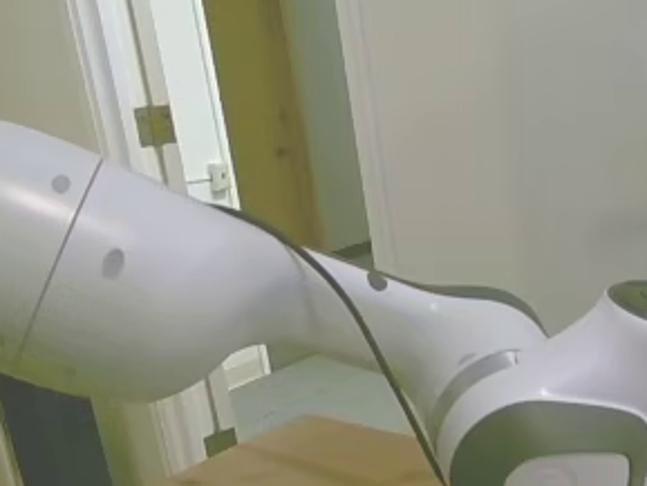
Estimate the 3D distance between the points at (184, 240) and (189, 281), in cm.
1.8
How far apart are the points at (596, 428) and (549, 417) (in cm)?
2.5
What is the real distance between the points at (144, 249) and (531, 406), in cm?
20.4
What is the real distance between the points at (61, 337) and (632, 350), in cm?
27.6
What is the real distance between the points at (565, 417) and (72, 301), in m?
0.24
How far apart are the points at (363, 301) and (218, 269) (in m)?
0.14
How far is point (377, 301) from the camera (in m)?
0.53
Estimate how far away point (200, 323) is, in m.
0.39
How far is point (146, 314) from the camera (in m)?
0.37
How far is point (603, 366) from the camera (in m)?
0.46
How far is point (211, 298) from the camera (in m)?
0.39
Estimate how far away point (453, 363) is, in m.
0.51
